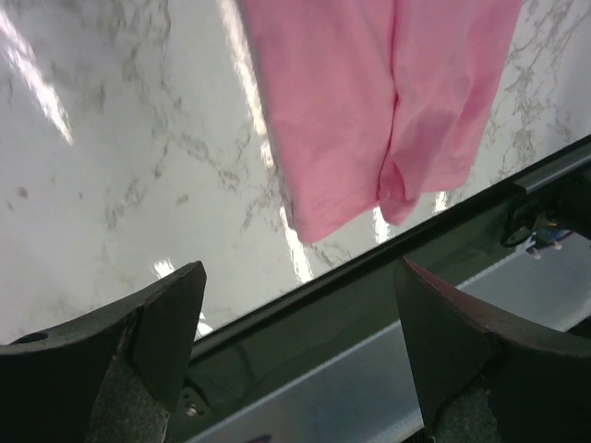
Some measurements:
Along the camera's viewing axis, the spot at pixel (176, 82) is 20.3 cm out.
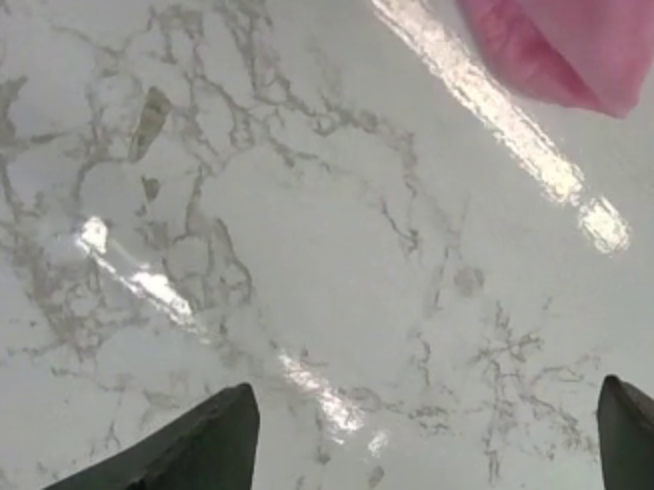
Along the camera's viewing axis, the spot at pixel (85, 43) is 27.3 cm out.
